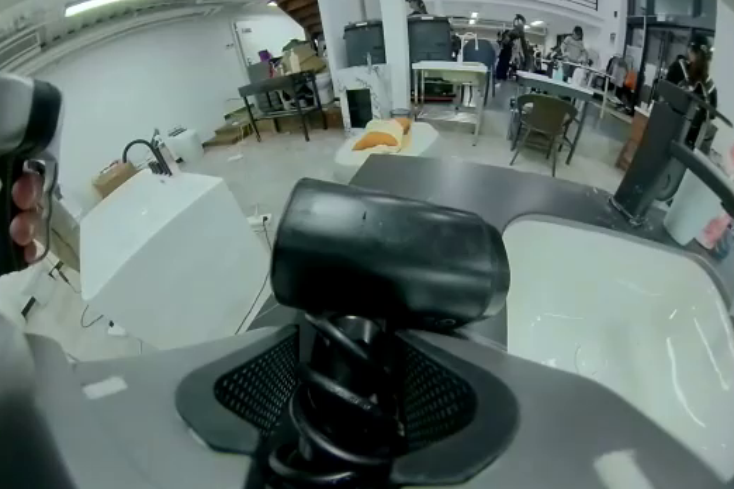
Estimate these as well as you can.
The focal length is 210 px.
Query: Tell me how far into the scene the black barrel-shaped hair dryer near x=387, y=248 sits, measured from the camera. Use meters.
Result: 0.093
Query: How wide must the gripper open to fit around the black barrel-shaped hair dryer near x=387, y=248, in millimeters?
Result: 62
